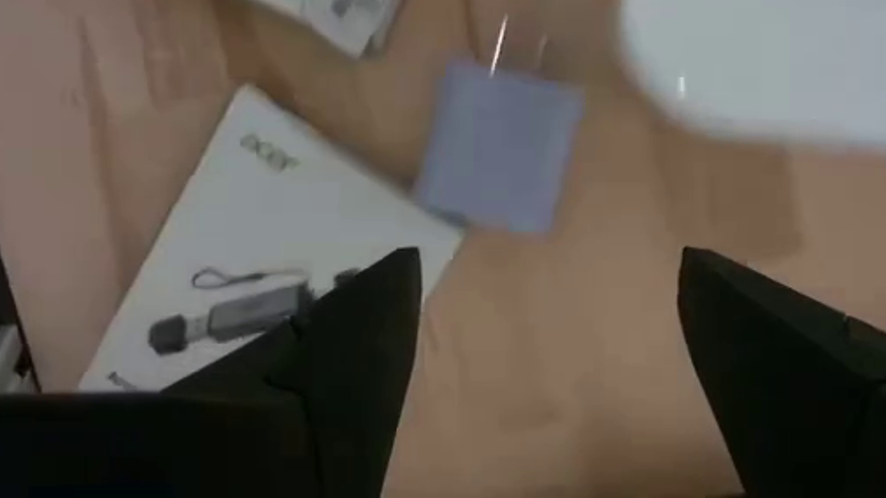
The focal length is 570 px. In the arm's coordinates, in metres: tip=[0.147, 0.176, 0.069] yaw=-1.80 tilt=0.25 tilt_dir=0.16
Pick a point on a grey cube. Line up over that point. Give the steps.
Grey cube: pixel (500, 144)
Going straight down, the gripper lands at: (563, 207)
Gap right in the image ≈ -0.020 m
Gap up in the image ≈ 0.021 m
Image right, in the arm's axes = (cos(yaw), sin(yaw)) = (cos(-1.80), sin(-1.80)) = (-0.227, -0.974)
Image up, in the arm's axes = (-sin(yaw), cos(yaw)) = (0.974, -0.227)
Move = gap right × image right + gap up × image up = -0.020 × (-0.227, -0.974) + 0.021 × (0.974, -0.227) = (0.025, 0.015) m
Goal = tip + move = (0.147, 0.176) + (0.025, 0.015) = (0.172, 0.191) m
Distance to move = √(0.025² + 0.015²) = 0.029 m
Lined up before moving (within 0.02 m)? 0.029 ≥ 0.02, so no
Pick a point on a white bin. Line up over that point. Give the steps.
White bin: pixel (860, 7)
Going straight down, the gripper lands at: (563, 207)
Gap right in the image ≈ 0.092 m
Gap up in the image ≈ 0.065 m
Image right, in the arm's axes = (cos(yaw), sin(yaw)) = (cos(-1.80), sin(-1.80)) = (-0.227, -0.974)
Image up, in the arm's axes = (-sin(yaw), cos(yaw)) = (0.974, -0.227)
Move = gap right × image right + gap up × image up = 0.092 × (-0.227, -0.974) + 0.065 × (0.974, -0.227) = (0.042, -0.104) m
Goal = tip + move = (0.147, 0.176) + (0.042, -0.104) = (0.189, 0.072) m
Distance to move = √(0.042² + (-0.104)²) = 0.112 m
Lined up before moving (within 0.02 m)? 0.112 ≥ 0.02, so no
